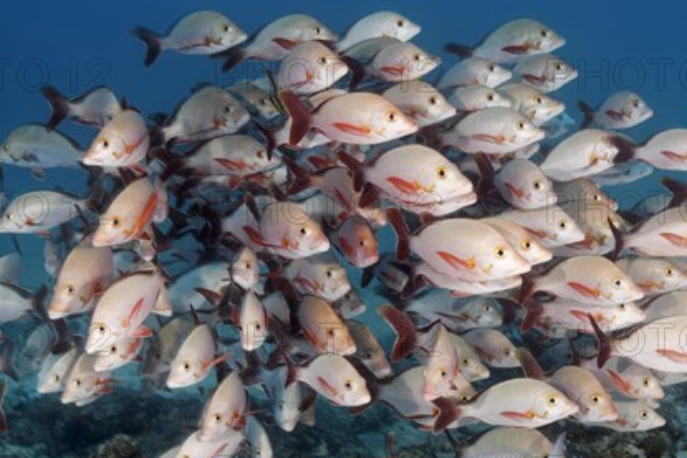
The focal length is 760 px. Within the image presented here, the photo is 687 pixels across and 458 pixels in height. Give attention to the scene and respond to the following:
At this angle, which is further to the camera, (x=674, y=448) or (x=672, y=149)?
(x=674, y=448)

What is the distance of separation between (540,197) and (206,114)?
224 cm

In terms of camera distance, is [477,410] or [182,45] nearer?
[477,410]

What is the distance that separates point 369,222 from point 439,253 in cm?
89

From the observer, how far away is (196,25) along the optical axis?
6.25 metres

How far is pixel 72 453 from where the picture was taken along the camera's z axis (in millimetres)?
6927

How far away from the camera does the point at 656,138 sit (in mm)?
5238

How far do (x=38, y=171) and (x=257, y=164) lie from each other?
2060mm

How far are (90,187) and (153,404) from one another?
323 centimetres

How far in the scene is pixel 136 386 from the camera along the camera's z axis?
8797 mm

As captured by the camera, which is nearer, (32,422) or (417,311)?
(417,311)

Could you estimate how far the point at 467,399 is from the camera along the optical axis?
4.48m

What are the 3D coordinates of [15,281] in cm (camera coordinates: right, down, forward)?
(-260, 42, 613)

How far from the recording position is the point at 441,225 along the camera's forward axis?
419cm

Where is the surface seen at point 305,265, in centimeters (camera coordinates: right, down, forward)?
(-25, 24, 502)

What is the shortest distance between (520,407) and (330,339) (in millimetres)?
1188

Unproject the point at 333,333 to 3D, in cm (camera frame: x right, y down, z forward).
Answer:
(-6, 63, 454)

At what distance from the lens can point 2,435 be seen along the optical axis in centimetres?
714

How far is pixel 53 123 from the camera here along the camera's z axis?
18.0 feet

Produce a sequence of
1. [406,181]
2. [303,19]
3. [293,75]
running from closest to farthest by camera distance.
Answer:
[406,181]
[293,75]
[303,19]

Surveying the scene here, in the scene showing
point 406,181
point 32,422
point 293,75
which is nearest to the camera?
point 406,181

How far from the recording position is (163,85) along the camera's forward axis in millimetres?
74591

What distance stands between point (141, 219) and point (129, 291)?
0.42m
